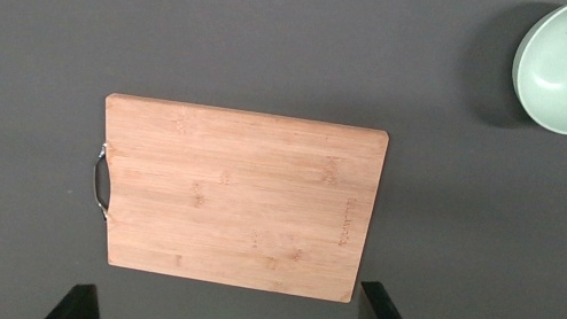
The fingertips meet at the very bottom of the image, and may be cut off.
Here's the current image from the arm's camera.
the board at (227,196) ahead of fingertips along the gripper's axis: 38 centimeters
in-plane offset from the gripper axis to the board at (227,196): 3 centimeters left, then 4 centimeters down
